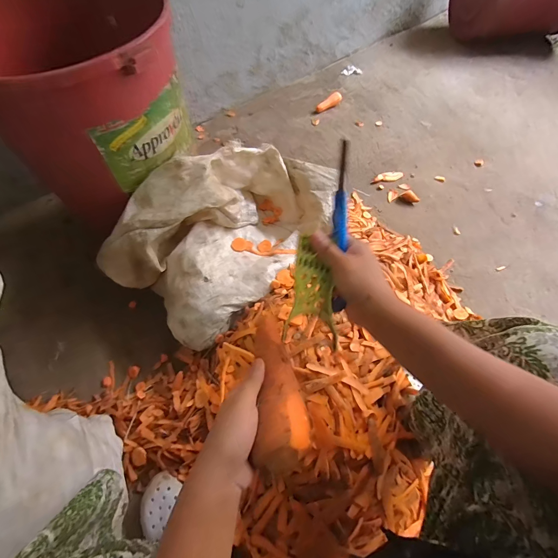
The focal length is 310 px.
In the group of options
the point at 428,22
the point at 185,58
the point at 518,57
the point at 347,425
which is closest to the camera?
the point at 347,425

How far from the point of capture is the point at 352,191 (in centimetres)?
107.6

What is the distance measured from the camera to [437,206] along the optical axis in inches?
41.25

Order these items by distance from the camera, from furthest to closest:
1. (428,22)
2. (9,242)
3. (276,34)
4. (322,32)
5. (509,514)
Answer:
(428,22) → (322,32) → (276,34) → (9,242) → (509,514)

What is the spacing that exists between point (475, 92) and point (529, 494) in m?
1.729

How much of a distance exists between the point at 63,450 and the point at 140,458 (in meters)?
0.212

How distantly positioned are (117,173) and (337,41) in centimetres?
136.3

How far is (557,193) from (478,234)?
37.7 cm

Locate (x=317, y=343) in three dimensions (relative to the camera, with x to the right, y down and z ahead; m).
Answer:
(0.075, 0.125, 0.605)

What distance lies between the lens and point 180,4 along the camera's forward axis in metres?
0.973

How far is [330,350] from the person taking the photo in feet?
1.947

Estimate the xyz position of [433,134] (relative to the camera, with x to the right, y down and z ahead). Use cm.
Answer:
(63.5, -59.3, 127.7)

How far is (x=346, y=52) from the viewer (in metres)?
1.538

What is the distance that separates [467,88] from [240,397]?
6.035ft

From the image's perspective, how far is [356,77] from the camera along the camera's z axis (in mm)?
1469

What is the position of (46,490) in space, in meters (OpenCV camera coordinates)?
(-0.312, 0.283, 0.416)

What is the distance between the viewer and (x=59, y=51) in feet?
2.501

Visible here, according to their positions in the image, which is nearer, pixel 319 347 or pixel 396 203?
pixel 319 347

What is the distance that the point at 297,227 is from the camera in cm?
84.5

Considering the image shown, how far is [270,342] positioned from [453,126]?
141.8cm

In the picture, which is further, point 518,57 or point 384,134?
point 518,57

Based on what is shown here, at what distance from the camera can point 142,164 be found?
684mm

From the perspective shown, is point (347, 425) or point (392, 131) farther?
point (392, 131)
